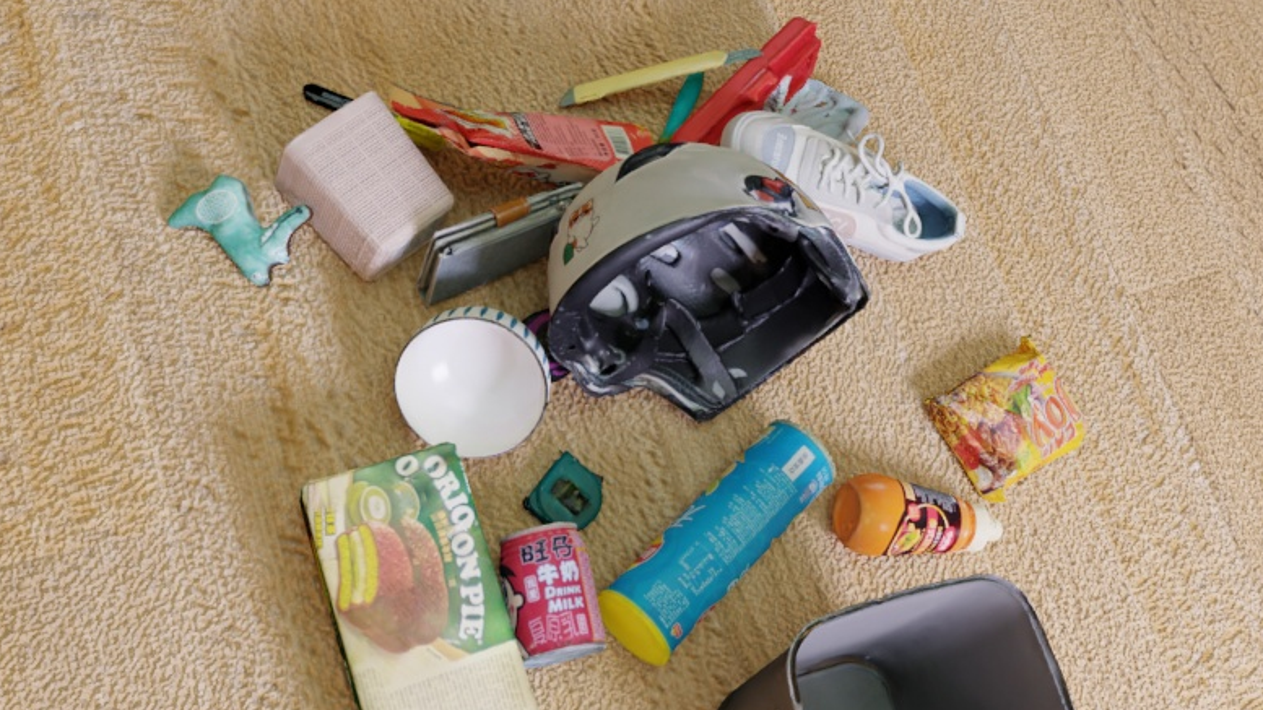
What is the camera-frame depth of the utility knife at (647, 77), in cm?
129.9
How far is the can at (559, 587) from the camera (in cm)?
109.6
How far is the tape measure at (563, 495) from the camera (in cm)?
115.2
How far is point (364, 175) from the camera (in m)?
1.125
